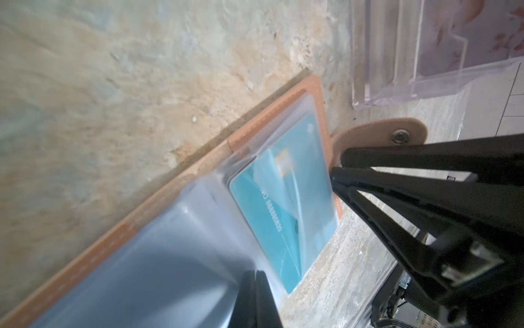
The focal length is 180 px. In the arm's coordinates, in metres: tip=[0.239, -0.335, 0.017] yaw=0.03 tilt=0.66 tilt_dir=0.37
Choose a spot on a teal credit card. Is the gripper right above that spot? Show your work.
Teal credit card: at (281, 189)
Where the gripper would land: (248, 269)
Offset right in the image ≈ 0.018 m
Offset up in the image ≈ 0.040 m
Image right, in the arm's axes = (cos(yaw), sin(yaw)) = (cos(0.03), sin(0.03)) = (1.000, 0.030)
Image up, in the arm's axes = (-sin(yaw), cos(yaw)) = (-0.030, 1.000)
Move = offset right × image right + offset up × image up = 0.018 × (1.000, 0.030) + 0.040 × (-0.030, 1.000) = (0.017, 0.041) m
New position = tip + move = (0.239, -0.335) + (0.017, 0.041) = (0.256, -0.294) m
Distance to move = √(0.017² + 0.041²) = 0.044 m
Lined up (within 0.02 m)? 0.044 ≥ 0.02, so no
